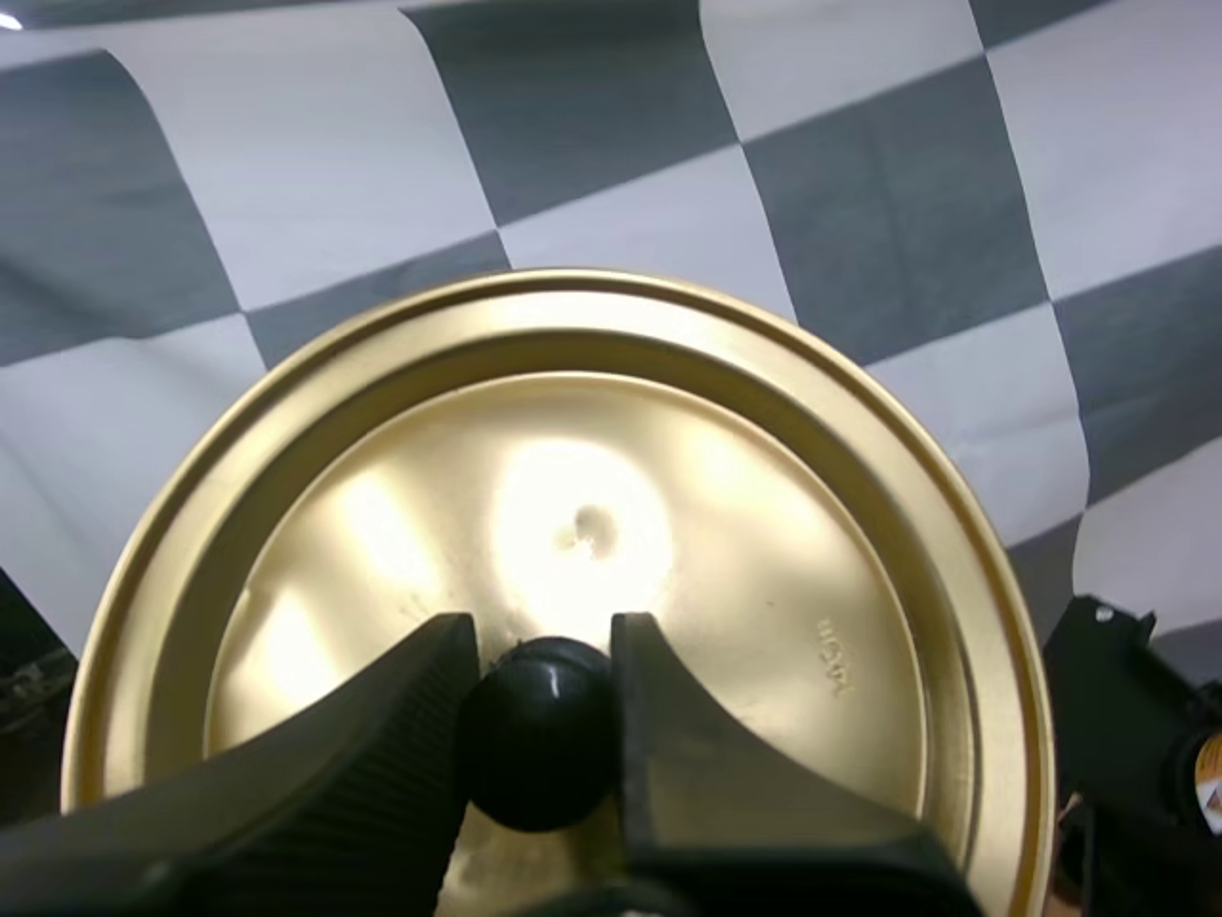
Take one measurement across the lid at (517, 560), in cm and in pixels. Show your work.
Real size ~ 15.7 cm
Opposite edges: (146, 518), (1024, 618)
Size in the image = sqrt((1024 - 146)**2 + (618 - 518)**2) = 884 px
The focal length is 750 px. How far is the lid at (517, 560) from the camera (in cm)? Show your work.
Depth = focal length * real size / size in the image = 750 * 15.7 / 884 = 13.3 cm
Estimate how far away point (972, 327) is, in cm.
47.1
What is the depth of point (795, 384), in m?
0.139
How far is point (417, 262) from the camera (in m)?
0.445
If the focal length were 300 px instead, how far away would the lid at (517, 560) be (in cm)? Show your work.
Depth = focal length * real size / size in the image = 300 * 15.7 / 884 = 5.3 cm
